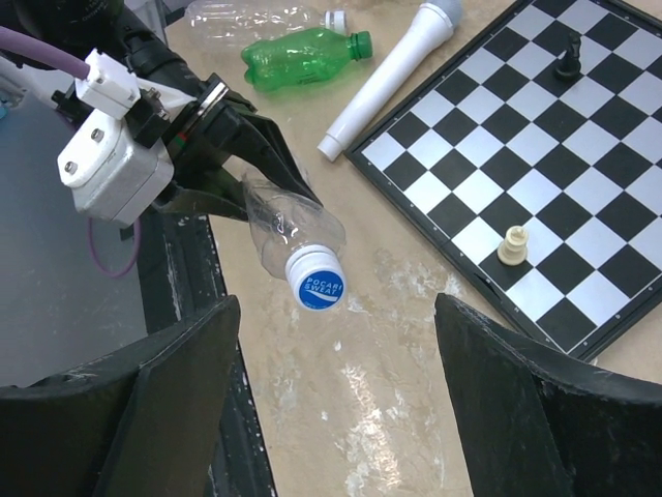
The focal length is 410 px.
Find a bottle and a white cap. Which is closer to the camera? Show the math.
Bottle: at (308, 56), depth ≈ 48.8 cm
White cap: at (313, 271), depth ≈ 21.0 cm
Comparison: 21.0 < 48.8
Closer to the camera: white cap
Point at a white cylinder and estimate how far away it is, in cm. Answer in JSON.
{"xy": [430, 28], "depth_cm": 45.4}
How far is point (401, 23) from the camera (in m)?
0.514
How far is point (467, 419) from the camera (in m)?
0.111
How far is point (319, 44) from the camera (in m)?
0.487
